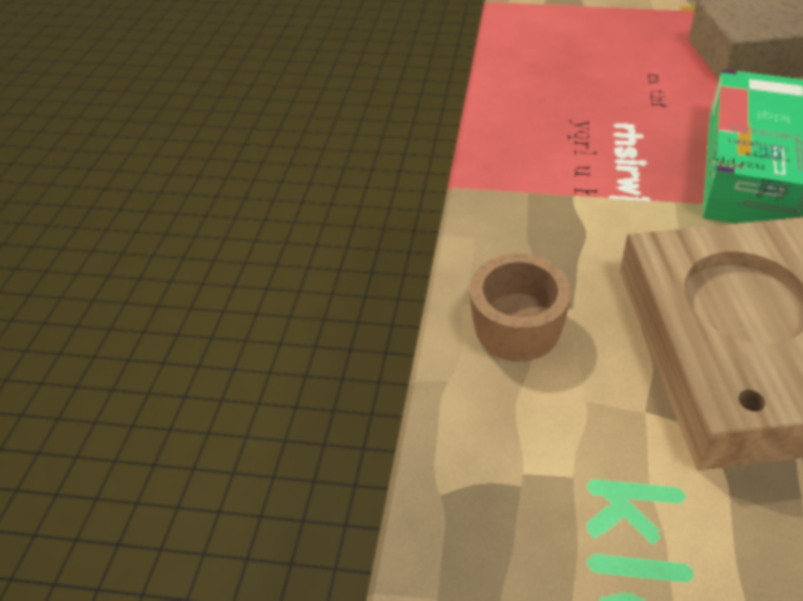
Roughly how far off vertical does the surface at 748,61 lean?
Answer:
0°
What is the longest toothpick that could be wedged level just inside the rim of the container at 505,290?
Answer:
2.4 centimetres
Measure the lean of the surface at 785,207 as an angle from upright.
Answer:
0°
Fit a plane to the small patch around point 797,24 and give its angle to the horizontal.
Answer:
0°
